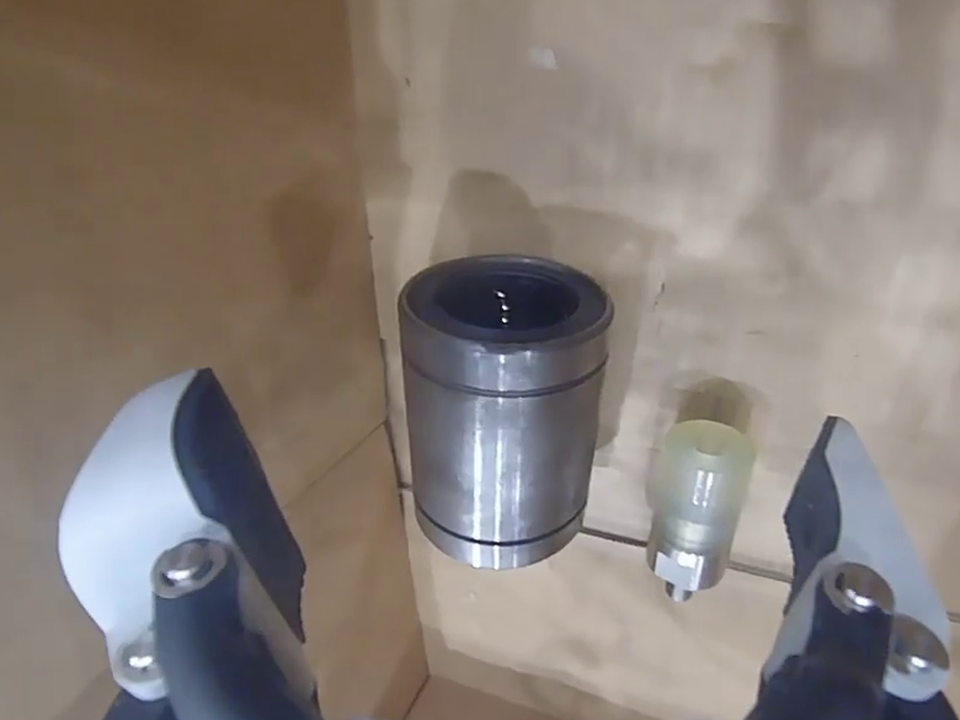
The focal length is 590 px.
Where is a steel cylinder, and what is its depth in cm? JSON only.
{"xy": [502, 430], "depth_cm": 12.9}
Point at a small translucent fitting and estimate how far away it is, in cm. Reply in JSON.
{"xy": [700, 508], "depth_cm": 16.5}
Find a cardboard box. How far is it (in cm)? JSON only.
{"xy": [46, 184], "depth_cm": 9.7}
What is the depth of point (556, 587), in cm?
22.9
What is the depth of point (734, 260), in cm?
14.8
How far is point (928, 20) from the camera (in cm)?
11.3
